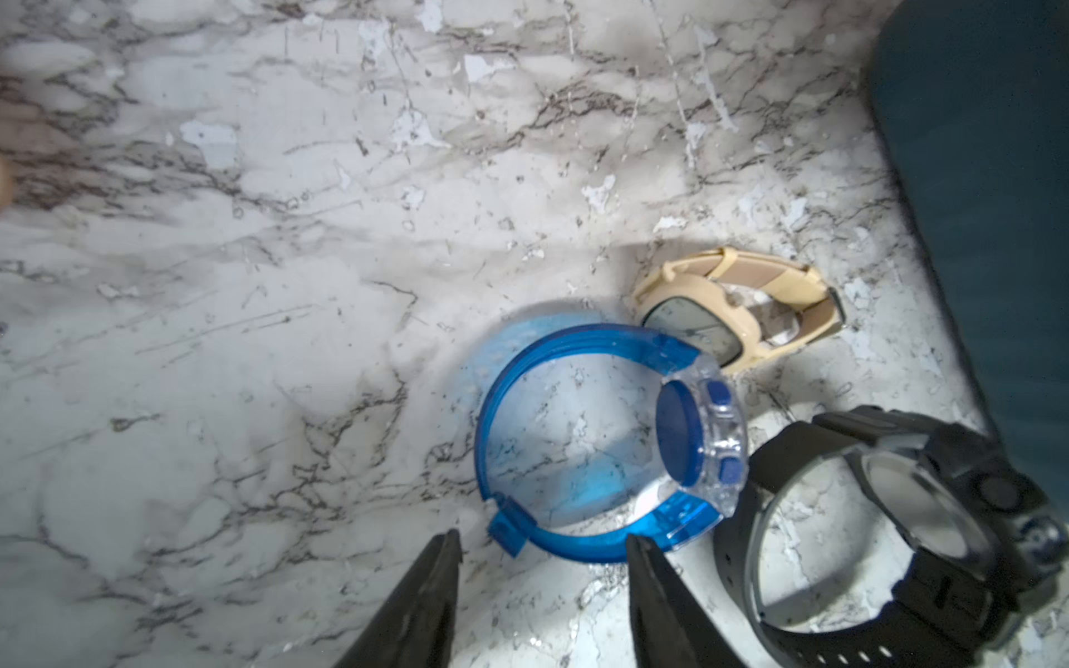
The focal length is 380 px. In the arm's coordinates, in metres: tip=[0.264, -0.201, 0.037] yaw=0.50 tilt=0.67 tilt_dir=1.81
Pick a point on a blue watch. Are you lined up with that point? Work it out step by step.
Blue watch: at (699, 416)
Spot straight below the gripper: (526, 528)
Gap right in the image ≈ 0.042 m
Gap up in the image ≈ 0.032 m
Image right, in the arm's axes = (cos(yaw), sin(yaw)) = (cos(0.50), sin(0.50)) = (0.878, 0.479)
Image up, in the arm's axes = (-sin(yaw), cos(yaw)) = (-0.479, 0.878)
Move = gap right × image right + gap up × image up = 0.042 × (0.878, 0.479) + 0.032 × (-0.479, 0.878) = (0.022, 0.048) m
New position = tip + move = (0.264, -0.201) + (0.022, 0.048) = (0.286, -0.153) m
Distance to move = √(0.022² + 0.048²) = 0.053 m
Lined up (within 0.02 m)? 0.053 ≥ 0.02, so no
